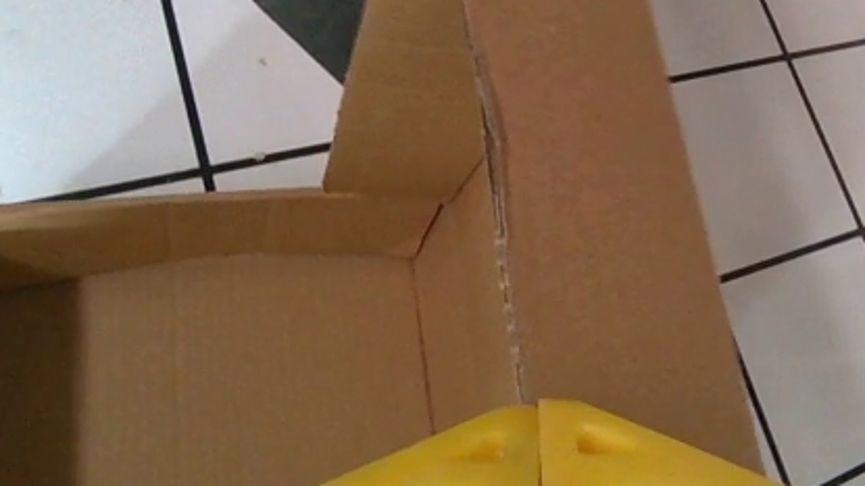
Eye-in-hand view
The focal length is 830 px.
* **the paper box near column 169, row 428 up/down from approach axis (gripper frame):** 13.7 cm down
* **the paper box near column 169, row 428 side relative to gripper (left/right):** left
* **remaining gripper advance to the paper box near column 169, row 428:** 13.7 cm
